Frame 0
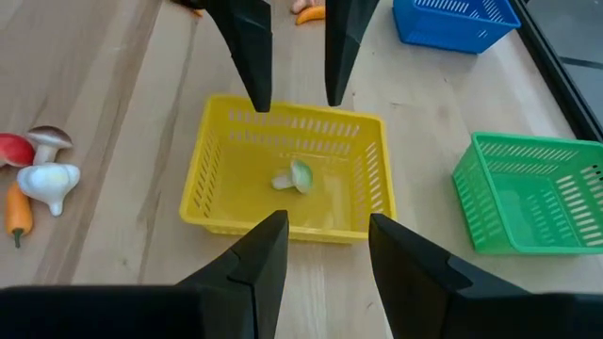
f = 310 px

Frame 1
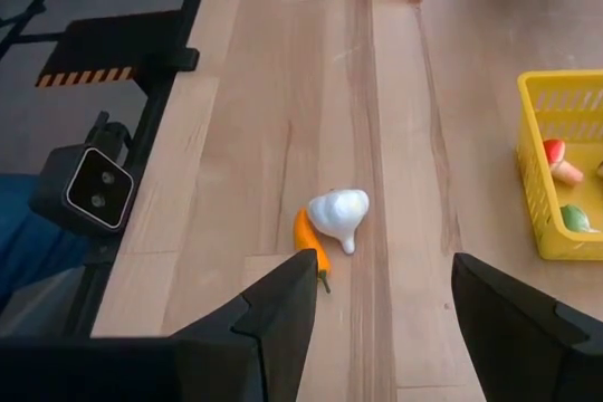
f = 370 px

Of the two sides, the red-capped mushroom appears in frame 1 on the right.
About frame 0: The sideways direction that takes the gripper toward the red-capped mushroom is left.
